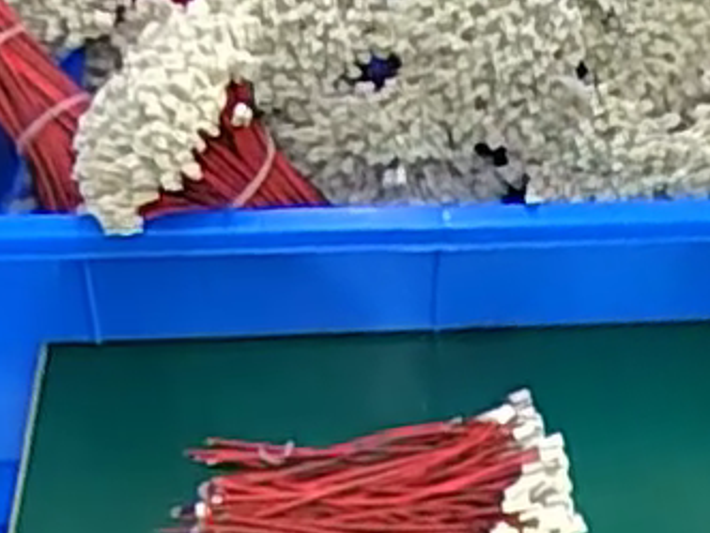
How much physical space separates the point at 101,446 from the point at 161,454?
0.025 m

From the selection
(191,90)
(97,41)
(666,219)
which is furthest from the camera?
(97,41)

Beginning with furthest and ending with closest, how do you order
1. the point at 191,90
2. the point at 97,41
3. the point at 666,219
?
the point at 97,41 > the point at 666,219 > the point at 191,90

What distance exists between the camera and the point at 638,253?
1.813ft

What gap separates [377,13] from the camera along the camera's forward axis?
0.584 meters

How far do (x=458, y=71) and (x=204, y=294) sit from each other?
0.148 m

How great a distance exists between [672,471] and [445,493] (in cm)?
13.2

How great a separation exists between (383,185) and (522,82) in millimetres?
85

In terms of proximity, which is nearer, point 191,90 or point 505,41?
point 191,90

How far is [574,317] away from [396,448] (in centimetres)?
13.2

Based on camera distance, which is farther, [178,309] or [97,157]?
[178,309]

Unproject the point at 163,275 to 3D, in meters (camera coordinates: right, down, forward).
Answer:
(-0.078, 0.003, 0.539)

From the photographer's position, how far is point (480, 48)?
1.842ft

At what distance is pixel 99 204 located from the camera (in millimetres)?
500

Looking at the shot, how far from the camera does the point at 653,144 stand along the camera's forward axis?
0.582 metres

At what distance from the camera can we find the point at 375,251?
540 mm

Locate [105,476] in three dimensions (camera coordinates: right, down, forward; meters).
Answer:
(-0.098, 0.083, 0.520)

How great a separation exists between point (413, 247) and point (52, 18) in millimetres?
196

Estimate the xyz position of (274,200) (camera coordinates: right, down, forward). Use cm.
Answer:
(-3.3, -2.8, 54.7)

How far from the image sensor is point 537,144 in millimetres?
585

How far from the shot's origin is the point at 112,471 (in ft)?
1.713

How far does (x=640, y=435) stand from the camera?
568mm

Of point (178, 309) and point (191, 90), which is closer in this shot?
point (191, 90)
